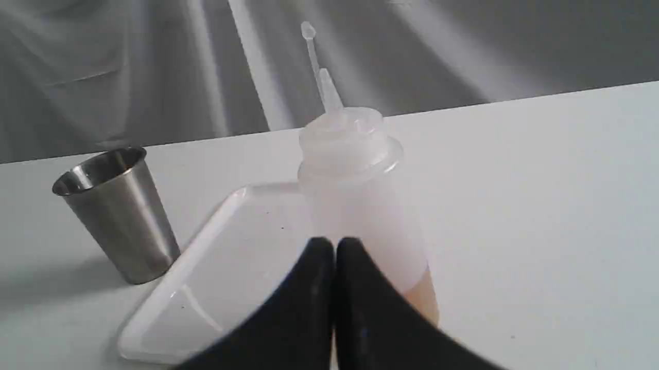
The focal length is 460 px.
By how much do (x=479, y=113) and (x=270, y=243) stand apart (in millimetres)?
350

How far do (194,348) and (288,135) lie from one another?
409 mm

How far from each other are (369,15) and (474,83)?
283 mm

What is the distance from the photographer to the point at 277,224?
0.509 meters

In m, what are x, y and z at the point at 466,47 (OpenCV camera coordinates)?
(0.297, -0.278, 1.011)

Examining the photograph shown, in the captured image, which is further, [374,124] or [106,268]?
[106,268]

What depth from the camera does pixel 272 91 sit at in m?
1.163

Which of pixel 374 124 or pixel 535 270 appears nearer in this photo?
pixel 374 124

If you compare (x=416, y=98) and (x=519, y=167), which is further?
(x=416, y=98)

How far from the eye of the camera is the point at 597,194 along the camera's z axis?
435 mm

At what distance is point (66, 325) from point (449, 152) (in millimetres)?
450

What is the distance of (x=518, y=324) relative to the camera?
1.079 ft

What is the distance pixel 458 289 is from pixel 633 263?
132 mm

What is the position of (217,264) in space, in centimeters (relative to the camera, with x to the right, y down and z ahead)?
(-11.5, 9.2, 46.8)

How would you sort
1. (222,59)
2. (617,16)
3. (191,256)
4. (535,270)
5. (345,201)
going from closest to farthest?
(345,201) < (535,270) < (191,256) < (617,16) < (222,59)

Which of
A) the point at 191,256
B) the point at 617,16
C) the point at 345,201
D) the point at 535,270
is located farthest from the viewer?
the point at 617,16

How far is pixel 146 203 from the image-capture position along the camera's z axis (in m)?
0.450

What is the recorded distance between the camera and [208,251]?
49.2 centimetres

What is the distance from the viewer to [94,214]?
1.397 ft

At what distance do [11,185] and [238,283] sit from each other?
599 millimetres

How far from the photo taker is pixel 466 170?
1.718ft

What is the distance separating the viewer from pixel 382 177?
26.6 cm

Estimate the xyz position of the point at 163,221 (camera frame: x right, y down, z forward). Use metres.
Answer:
(-0.171, 0.049, 0.475)
